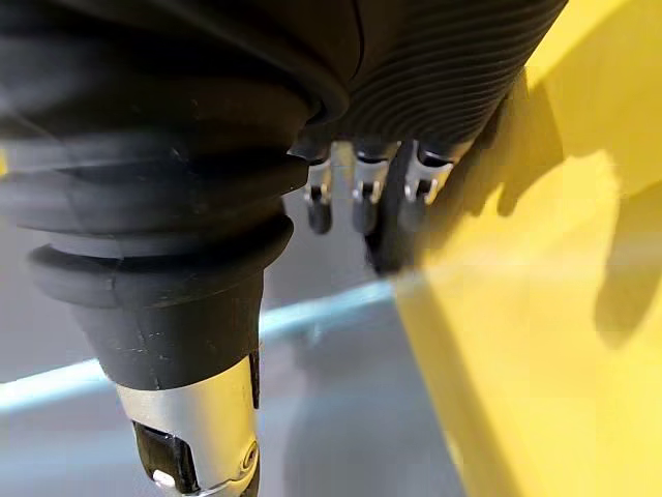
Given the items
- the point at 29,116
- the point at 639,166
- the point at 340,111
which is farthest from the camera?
the point at 639,166

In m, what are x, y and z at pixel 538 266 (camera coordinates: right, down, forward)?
(0.111, 0.002, 0.164)

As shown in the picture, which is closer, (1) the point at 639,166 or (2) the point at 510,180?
(1) the point at 639,166

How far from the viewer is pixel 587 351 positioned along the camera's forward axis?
0.495 feet

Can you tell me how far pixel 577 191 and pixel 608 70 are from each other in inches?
1.74

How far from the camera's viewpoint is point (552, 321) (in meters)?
0.166

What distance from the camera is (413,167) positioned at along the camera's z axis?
0.138 meters

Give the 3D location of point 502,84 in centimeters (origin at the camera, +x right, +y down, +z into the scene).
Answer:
(4.6, -4.6, 8.2)

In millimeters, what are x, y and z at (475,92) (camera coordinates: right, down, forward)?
(39, -43, 81)

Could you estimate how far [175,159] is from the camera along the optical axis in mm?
45

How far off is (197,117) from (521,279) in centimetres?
18.8

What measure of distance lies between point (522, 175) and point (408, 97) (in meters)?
0.107

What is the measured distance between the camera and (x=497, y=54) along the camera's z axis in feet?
0.222

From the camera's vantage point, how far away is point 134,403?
0.061 meters

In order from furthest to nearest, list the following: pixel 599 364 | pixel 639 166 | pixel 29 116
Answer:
1. pixel 599 364
2. pixel 639 166
3. pixel 29 116

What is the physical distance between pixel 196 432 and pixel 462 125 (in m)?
0.109

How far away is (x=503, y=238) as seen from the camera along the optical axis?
184 millimetres

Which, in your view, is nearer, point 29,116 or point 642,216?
point 29,116

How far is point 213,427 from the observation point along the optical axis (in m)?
0.067

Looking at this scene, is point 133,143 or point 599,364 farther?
point 599,364

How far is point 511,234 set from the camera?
0.577ft

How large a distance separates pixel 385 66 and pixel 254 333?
67mm
